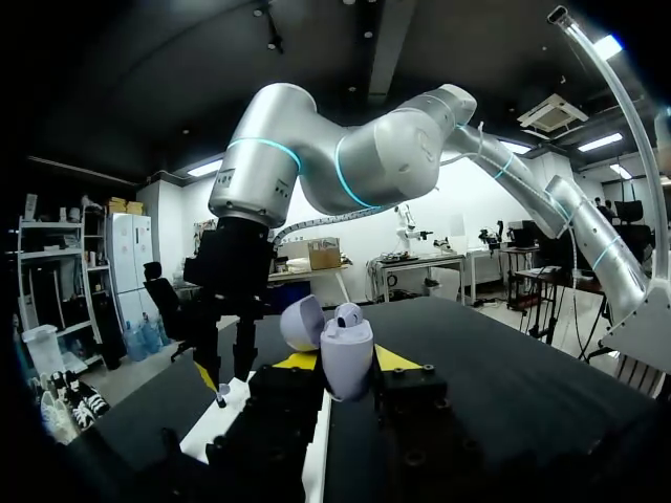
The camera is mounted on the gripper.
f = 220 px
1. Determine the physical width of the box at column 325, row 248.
13.3in
